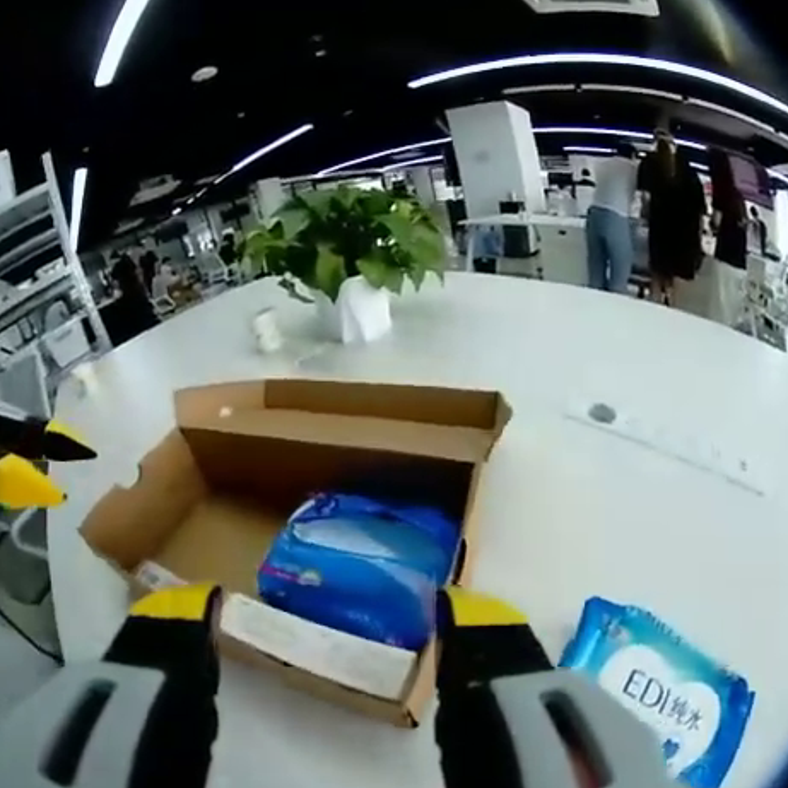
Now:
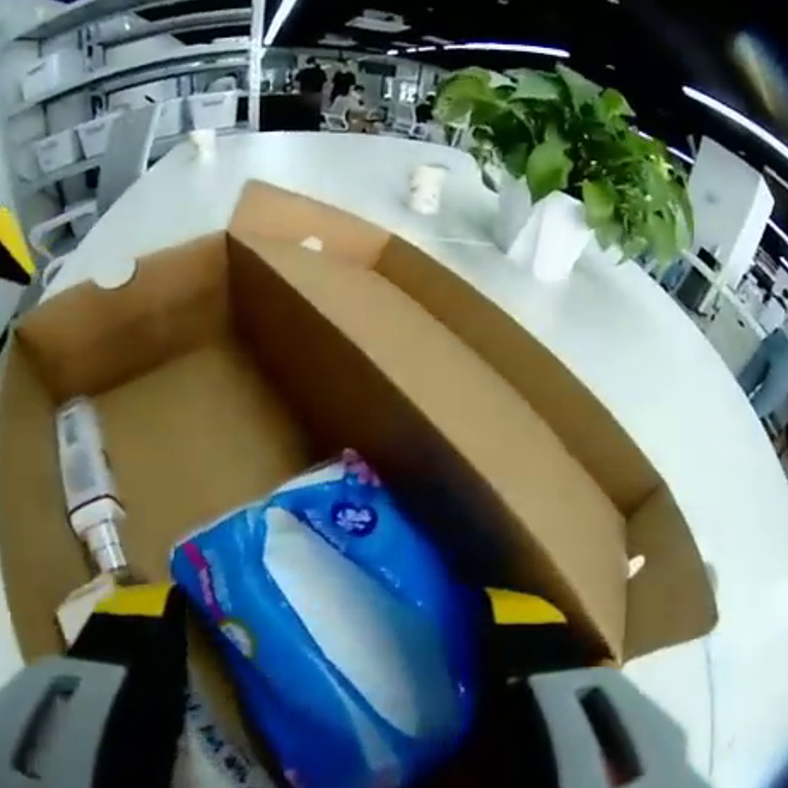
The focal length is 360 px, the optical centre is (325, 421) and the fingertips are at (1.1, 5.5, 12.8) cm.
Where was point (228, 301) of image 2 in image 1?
[200, 471]
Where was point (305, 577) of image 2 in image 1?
[327, 531]
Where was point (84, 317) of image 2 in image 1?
[121, 511]
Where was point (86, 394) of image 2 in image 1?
[147, 557]
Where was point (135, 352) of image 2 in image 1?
[160, 523]
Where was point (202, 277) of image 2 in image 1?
[181, 459]
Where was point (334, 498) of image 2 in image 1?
[315, 506]
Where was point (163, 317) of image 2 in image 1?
[168, 494]
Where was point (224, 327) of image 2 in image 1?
[205, 487]
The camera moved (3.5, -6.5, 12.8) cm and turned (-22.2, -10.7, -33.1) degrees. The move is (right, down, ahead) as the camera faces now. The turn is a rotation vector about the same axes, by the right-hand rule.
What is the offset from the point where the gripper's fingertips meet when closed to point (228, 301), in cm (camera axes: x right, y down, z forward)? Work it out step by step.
Match in image 1: (200, 471)
Lens distortion: small
With the camera's turn undone = (200, 471) rotated by (22.2, 10.7, 33.1) degrees = (297, 278)
Shift in x = 297 - 228 = 69 px
Pixels from centre = 297 - 325 = -28 px
Depth = (focal length × move right - pixels from centre × move ahead) / shift = (360 × 3.5 - (-28) × 12.8) / 69 = (1260 - (-358.4)) / 69 = 1618.4 / 69 = 23.5 cm
Right of the camera ≈ -6.8 cm
Down from the camera ≈ -8.4 cm
Offset = (right, down, depth) - fingertips = (-6.8, -8.4, 23.5) - (1.1, 5.5, 12.8) = (-7.9, -13.9, 10.7) cm
Between the fingers? no
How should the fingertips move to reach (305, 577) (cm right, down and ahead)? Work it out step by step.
Match in image 1: (327, 531)
Lens distortion: small
With the camera's turn undone = (327, 531) rotated by (22.2, 10.7, 33.1) degrees = (371, 398)
Shift in y = 398 - 577 = -179 px
Pixels from centre = 398 - 421 = -23 px
Depth = (focal length × move down - pixels from centre × move ahead) / shift = (360 × (-6.5) - (-23) × 12.8) / (-179) = (-2340 - (-294.4)) / (-179) = -2045.6 / (-179) = 11.4 cm
Right of the camera ≈ -0.7 cm
Down from the camera ≈ 5.3 cm
Offset = (right, down, depth) - fingertips = (-0.7, 5.3, 11.4) - (1.1, 5.5, 12.8) = (-1.8, -0.2, -1.4) cm
Between the fingers? yes
